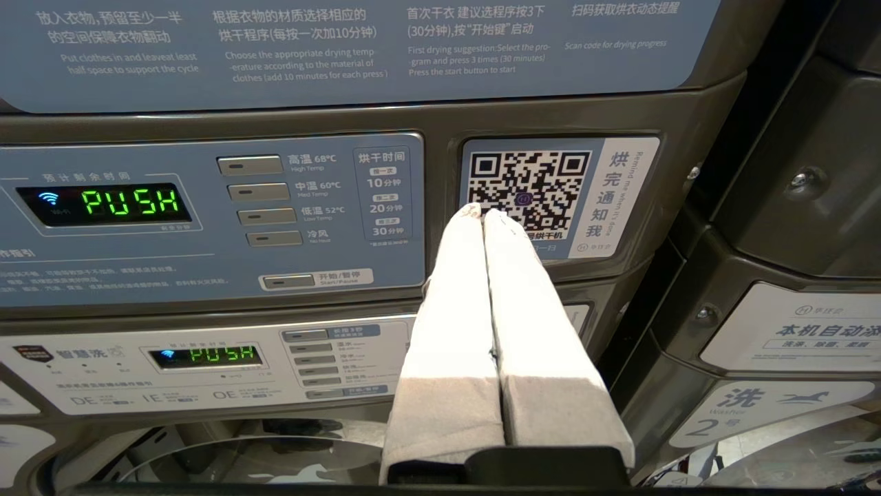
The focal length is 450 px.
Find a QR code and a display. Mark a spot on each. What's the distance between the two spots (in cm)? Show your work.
QR code: pixel (529, 187), depth ~ 23.3 cm
Display: pixel (130, 201), depth ~ 20.7 cm
Difference in the image plane ~ 19.0 cm
Depth difference = 23.3 - 20.7 = 2.6 cm
Distance = sqrt(difference in the image plane**2 + depth difference**2) = sqrt(19.0**2 + 2.6**2) = 19.2 cm
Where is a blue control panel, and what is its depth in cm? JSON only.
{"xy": [206, 213], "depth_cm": 21.6}
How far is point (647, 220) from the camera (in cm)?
26.5
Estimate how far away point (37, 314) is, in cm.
25.8
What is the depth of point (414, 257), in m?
0.253
